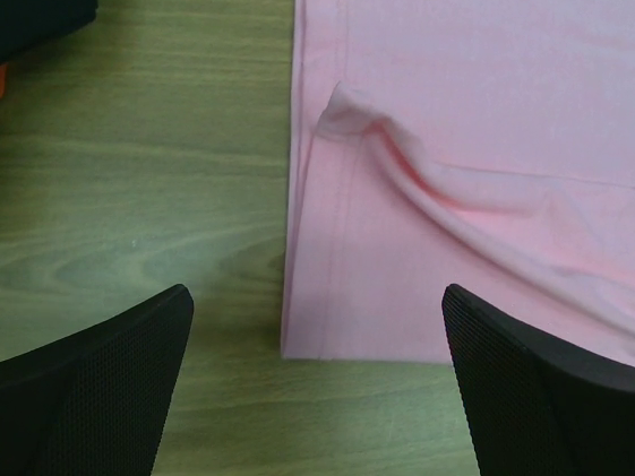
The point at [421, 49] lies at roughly 0.234 meters from the camera.
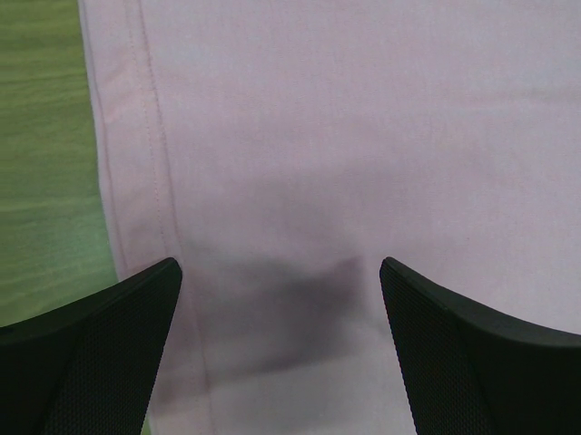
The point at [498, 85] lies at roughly 0.177 meters from the camera.
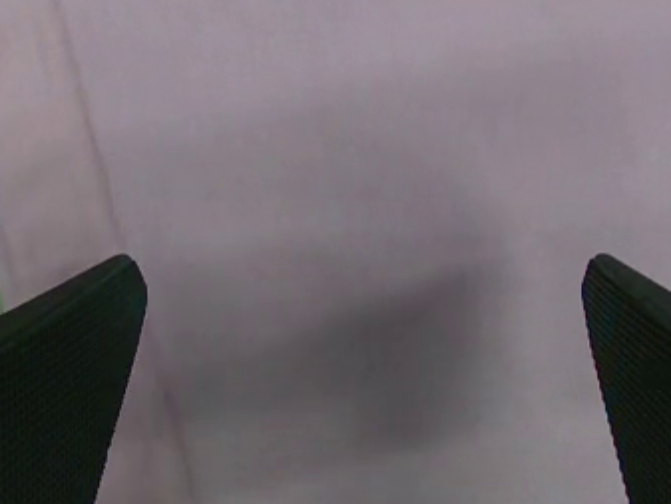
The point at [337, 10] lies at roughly 0.168 meters from the camera.
